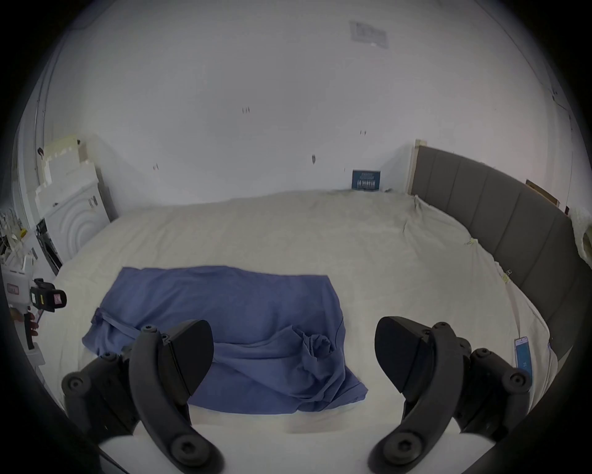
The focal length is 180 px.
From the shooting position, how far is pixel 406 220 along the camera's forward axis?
585mm

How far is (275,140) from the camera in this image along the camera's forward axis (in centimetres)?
80.5

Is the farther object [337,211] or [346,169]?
[346,169]

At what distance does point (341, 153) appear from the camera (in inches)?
33.52

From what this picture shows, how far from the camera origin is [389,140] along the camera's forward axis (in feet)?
2.62

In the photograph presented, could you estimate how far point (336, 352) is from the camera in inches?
9.44

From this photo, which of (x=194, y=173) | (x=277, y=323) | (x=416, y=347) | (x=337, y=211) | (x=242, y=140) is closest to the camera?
(x=416, y=347)

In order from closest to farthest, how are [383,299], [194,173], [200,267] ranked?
1. [383,299]
2. [200,267]
3. [194,173]

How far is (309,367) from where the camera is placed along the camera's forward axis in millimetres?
226

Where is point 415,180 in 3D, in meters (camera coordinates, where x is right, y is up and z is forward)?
(0.657, 0.315, 0.795)

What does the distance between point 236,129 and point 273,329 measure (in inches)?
35.35

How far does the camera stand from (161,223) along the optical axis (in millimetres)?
688

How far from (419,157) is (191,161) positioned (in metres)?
1.26

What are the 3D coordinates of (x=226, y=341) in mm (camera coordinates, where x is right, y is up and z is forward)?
(-124, -185, 261)

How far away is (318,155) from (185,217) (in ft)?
2.44

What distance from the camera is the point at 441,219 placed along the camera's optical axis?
54.2 cm

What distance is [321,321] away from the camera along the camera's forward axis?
0.29 meters

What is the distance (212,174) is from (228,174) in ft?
0.32

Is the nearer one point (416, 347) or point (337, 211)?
point (416, 347)

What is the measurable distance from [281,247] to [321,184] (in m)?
0.57

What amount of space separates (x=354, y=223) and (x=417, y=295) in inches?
13.10

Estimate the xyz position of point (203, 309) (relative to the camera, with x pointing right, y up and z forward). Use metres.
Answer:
(-0.193, -0.150, 0.314)
